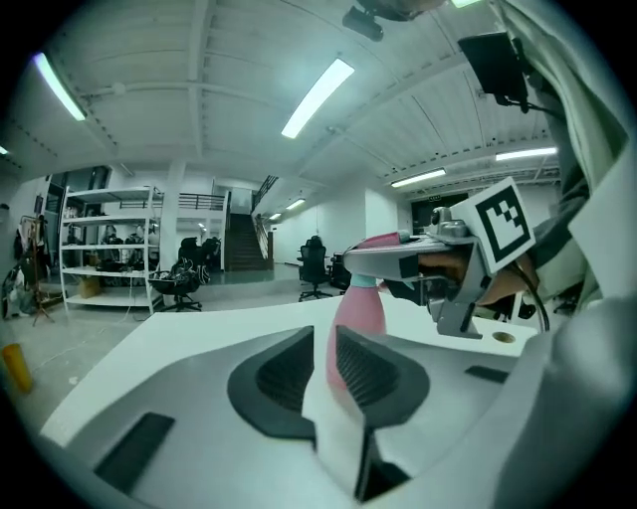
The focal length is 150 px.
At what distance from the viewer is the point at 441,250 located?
0.366 feet

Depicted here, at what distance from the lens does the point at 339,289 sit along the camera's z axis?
10.716ft

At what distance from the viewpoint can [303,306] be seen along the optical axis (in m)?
0.497

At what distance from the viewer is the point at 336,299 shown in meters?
0.565

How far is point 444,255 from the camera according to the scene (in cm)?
11.1

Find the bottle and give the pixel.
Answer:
(357, 304)
